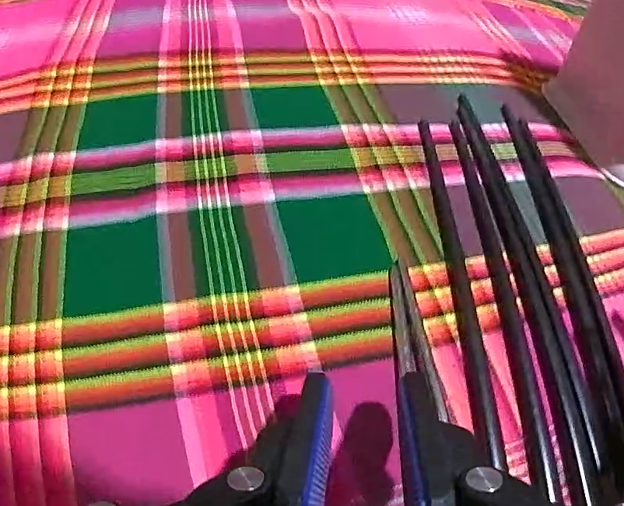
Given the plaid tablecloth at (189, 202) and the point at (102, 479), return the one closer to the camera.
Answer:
The point at (102, 479)
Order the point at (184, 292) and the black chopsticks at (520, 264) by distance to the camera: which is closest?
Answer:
The point at (184, 292)
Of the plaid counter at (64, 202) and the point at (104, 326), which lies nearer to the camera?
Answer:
The point at (104, 326)
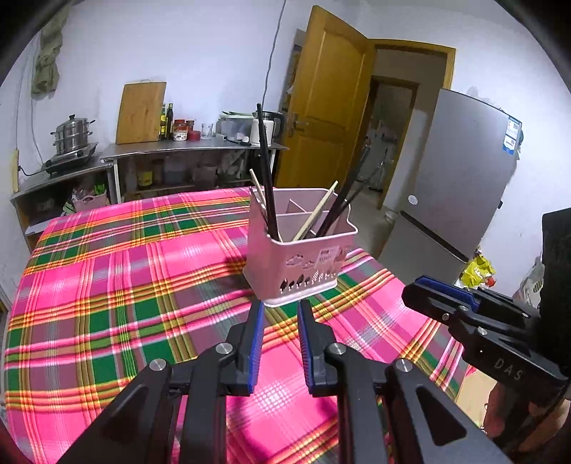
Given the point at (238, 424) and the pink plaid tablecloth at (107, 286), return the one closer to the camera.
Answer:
The point at (238, 424)
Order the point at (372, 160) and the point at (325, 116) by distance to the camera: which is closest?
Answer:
The point at (325, 116)
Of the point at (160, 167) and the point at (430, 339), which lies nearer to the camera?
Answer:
The point at (430, 339)
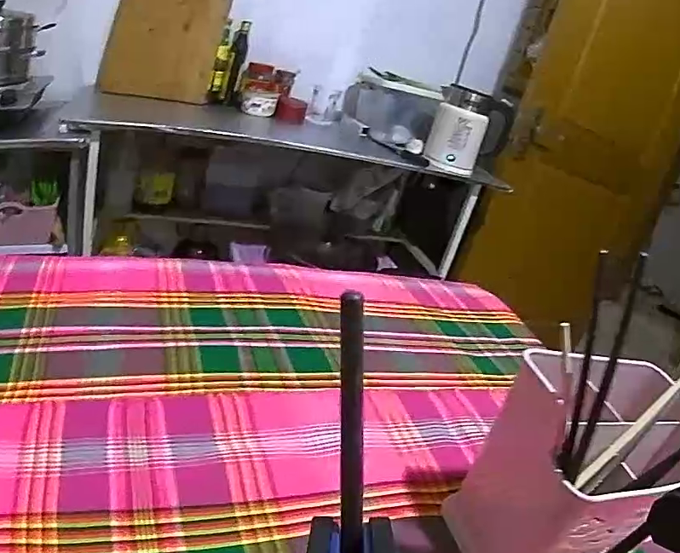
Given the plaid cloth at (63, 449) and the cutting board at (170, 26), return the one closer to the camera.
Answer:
The plaid cloth
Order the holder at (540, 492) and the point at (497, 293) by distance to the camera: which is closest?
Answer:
The holder at (540, 492)
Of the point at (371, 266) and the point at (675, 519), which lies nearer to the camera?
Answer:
The point at (675, 519)
